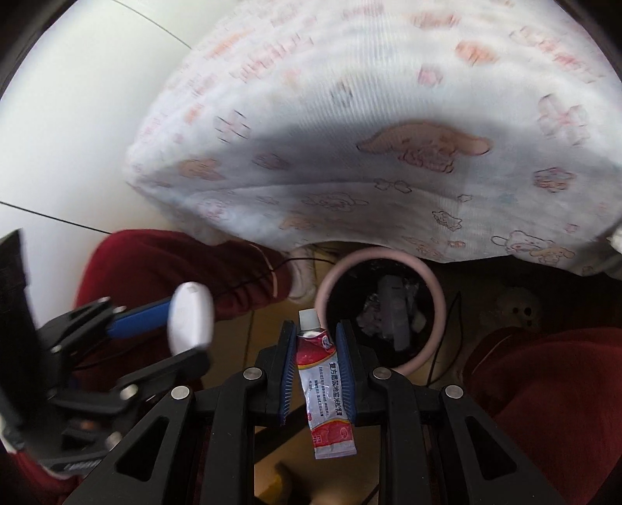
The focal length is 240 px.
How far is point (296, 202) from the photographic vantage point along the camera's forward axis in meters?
0.14

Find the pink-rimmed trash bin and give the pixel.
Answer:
(435, 322)

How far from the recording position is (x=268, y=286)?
441 mm

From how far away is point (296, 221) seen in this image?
17.7 cm

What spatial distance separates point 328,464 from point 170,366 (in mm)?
622

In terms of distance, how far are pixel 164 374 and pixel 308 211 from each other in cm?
12.3

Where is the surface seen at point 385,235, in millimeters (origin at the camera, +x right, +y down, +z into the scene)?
(48, -20, 154)

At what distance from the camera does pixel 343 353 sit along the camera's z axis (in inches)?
3.77

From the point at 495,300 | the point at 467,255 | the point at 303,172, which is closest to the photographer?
the point at 303,172

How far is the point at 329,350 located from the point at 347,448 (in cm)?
4.8

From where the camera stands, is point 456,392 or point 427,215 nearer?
point 456,392

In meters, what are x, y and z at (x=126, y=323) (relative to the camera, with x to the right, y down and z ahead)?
(-0.110, 0.034, 0.104)

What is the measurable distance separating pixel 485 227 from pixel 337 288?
0.23 meters

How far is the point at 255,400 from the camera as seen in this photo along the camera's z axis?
6.7 centimetres

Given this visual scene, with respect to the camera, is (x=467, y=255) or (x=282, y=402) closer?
(x=282, y=402)

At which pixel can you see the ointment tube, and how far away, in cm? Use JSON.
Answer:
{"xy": [324, 384], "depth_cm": 9.7}

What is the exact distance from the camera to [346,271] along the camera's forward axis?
29.5 cm

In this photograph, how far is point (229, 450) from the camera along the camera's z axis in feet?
0.15

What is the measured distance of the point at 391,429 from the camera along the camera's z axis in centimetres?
5.1
